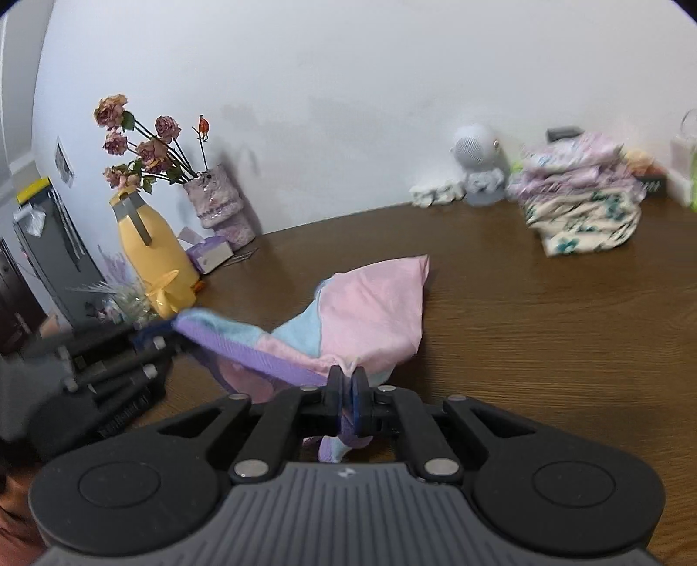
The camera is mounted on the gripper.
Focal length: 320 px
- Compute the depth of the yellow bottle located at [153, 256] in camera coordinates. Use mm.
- about 680 millimetres
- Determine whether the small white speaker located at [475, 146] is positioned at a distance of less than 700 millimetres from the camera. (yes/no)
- yes
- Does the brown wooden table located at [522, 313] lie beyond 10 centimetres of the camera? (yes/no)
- yes
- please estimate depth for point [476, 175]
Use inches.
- about 19.1 inches
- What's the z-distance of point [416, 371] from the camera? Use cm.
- about 26.8 centimetres
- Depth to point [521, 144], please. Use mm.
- about 452 millimetres
